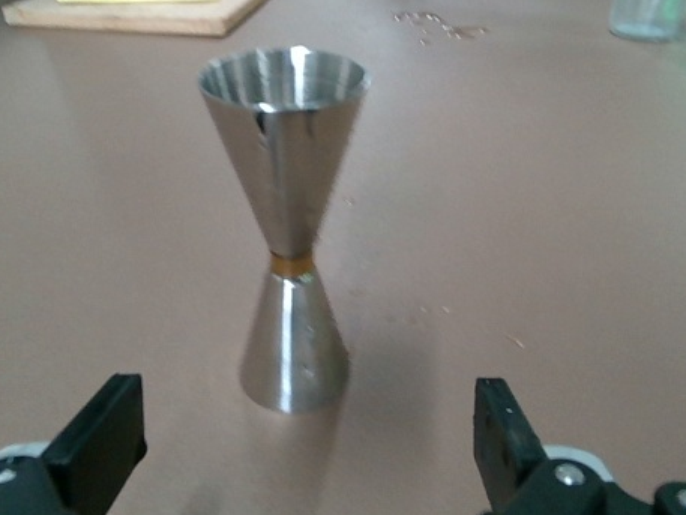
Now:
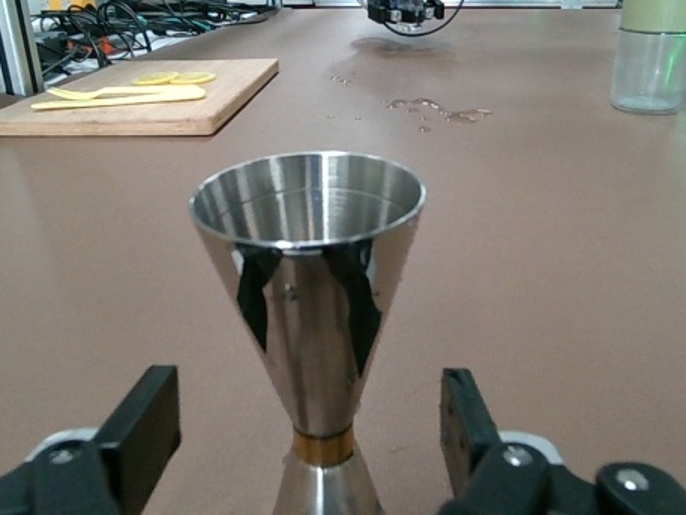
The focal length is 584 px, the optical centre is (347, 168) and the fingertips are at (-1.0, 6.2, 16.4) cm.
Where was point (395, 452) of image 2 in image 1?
[356, 295]
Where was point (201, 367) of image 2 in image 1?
[208, 228]
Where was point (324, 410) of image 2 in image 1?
[290, 236]
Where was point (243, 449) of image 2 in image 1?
[237, 284]
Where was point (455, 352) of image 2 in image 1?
[419, 230]
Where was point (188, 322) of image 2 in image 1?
[198, 194]
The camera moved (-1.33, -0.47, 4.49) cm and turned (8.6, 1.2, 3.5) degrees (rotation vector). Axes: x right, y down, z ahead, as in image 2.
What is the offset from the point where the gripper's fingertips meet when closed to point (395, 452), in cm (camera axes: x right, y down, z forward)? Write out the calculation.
In image 1: (356, 295)
Lens distortion: small
With the camera's turn undone = (356, 295) rotated by (-8.6, -1.2, -3.5) degrees = (355, 390)
Parallax in y = 390 − 452 = -62 px
Pixels from centre = 390 − 168 = 222 px
Depth = (focal length × move down − pixels from centre × move ahead) ÷ parallax = (584 × (-0.47) − 222 × 4.49) ÷ (-62) = (-274.48 − 996.78) ÷ (-62) = -1271.26 ÷ (-62) = 20.5 cm
Right of the camera = (x − centre x) × depth ÷ focal length = (395 − 347) × 20.5 ÷ 584 = 1.7 cm
Down from the camera = (y − centre y) × depth ÷ focal length = (452 − 168) × 20.5 ÷ 584 = 10.0 cm
From the fingertips = (right, down, depth) − fingertips = (1.7, 10.0, 20.5) − (-1.0, 6.2, 16.4) = (2.7, 3.8, 4.1) cm
If I closed now, would that point be between the fingertips? no
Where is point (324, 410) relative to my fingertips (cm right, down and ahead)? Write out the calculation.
In image 1: (290, 236)
Lens distortion: small
With the camera's turn undone = (290, 236) rotated by (-8.6, -1.2, -3.5) degrees = (283, 331)
Parallax in y = 331 − 410 = -79 px
Pixels from centre = 331 − 168 = 163 px
Depth = (focal length × move down − pixels from centre × move ahead) ÷ parallax = (584 × (-0.47) − 163 × 4.49) ÷ (-79) = (-274.48 − 731.87) ÷ (-79) = -1006.35 ÷ (-79) = 12.7 cm
Right of the camera = (x − centre x) × depth ÷ focal length = (324 − 347) × 12.7 ÷ 584 = -0.5 cm
Down from the camera = (y − centre y) × depth ÷ focal length = (410 − 168) × 12.7 ÷ 584 = 5.3 cm
From the fingertips = (right, down, depth) − fingertips = (-0.5, 5.3, 12.7) − (-1.0, 6.2, 16.4) = (0.5, -0.9, -3.7) cm
If I closed now, would that point be between the fingertips? maybe
